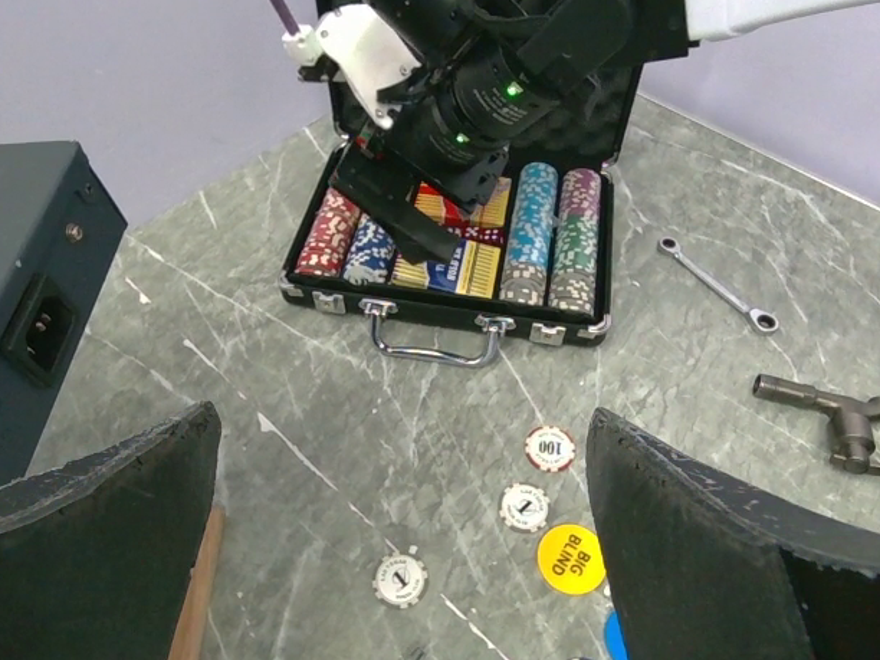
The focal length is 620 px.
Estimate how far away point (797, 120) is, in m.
0.707
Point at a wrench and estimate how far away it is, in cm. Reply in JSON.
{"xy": [765, 322], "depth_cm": 56.7}
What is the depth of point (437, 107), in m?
0.370
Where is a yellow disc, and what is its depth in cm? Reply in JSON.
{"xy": [570, 567], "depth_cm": 44.6}
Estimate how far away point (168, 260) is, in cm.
63.0
